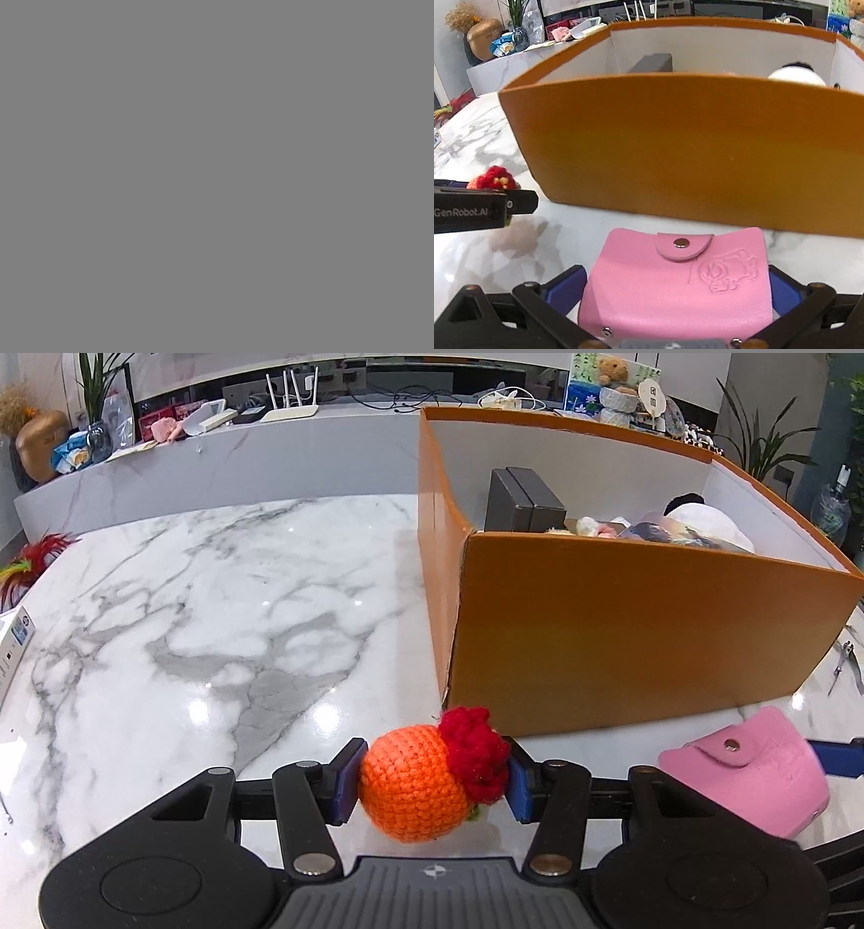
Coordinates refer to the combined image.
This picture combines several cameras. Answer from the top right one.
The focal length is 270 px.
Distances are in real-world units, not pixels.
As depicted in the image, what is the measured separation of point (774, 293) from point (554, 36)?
184.1cm

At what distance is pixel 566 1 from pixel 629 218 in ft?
6.234

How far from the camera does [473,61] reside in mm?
1870

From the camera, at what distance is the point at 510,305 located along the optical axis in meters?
0.078

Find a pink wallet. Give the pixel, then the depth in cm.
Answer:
(675, 286), 11.7 cm

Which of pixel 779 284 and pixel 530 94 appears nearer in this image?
pixel 779 284

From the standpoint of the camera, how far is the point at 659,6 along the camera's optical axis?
1363 millimetres

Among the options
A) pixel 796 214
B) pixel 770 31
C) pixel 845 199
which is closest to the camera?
pixel 845 199

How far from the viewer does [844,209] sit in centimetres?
15.4

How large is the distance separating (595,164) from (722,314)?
135 mm

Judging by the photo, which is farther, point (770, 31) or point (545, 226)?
point (770, 31)

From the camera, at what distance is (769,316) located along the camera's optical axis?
0.312ft

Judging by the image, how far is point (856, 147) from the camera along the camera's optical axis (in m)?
0.124

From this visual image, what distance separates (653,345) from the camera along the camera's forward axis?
2.09 inches

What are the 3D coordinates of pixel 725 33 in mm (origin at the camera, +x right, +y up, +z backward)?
(87, 174, -292)

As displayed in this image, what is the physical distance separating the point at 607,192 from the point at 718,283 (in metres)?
0.124

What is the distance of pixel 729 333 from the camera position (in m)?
0.095

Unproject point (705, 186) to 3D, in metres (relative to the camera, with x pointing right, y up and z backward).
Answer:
(0.037, -0.008, -0.180)
